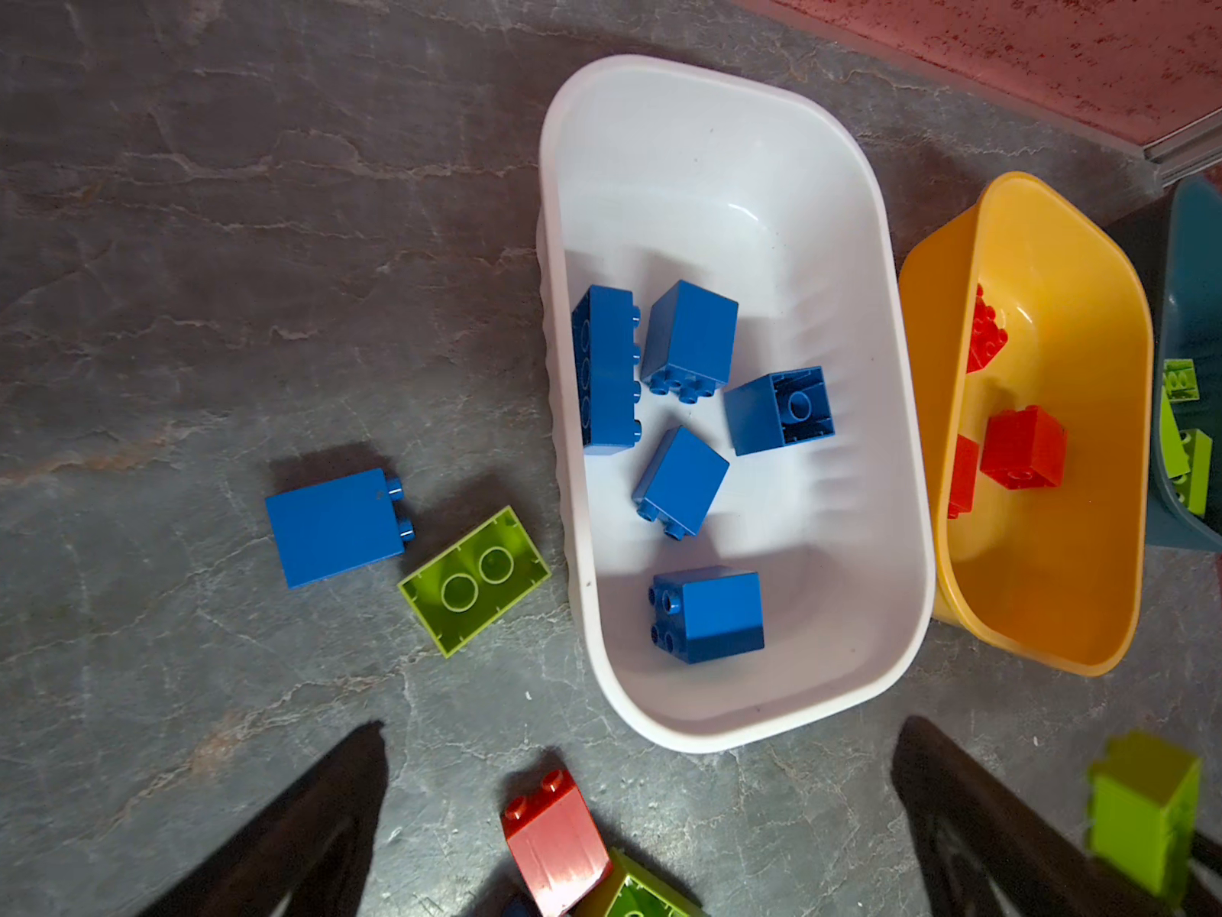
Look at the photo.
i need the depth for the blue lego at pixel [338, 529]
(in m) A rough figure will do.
0.19
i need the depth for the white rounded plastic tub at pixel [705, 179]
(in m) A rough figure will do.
0.27
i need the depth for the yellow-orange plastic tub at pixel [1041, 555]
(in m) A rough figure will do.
0.33
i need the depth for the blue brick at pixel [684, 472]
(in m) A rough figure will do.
0.24
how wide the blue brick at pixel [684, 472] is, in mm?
35
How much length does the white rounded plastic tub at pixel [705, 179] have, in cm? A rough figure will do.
25
